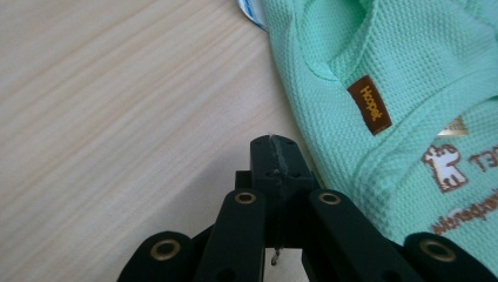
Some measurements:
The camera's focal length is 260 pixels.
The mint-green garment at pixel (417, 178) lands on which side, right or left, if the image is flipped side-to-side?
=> left
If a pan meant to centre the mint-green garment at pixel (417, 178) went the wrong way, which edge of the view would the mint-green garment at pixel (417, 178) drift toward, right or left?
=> right
